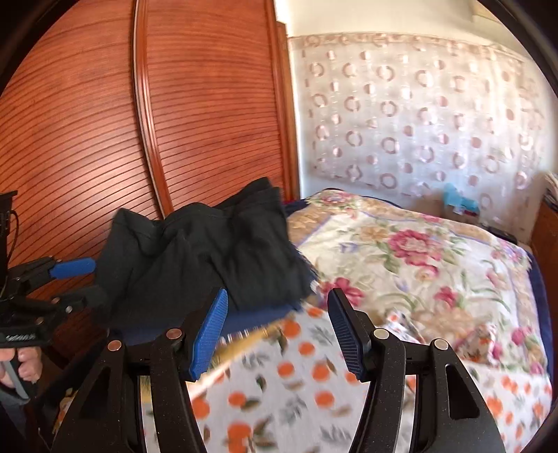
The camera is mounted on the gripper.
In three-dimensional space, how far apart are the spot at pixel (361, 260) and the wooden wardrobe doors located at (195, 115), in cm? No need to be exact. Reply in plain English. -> My estimate is 79 cm.
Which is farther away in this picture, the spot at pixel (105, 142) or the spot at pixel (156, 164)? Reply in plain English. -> That would be the spot at pixel (156, 164).
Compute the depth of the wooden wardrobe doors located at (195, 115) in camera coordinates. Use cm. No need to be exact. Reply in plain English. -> Around 64 cm.
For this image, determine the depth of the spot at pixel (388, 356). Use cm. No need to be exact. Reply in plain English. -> I'd say 6 cm.
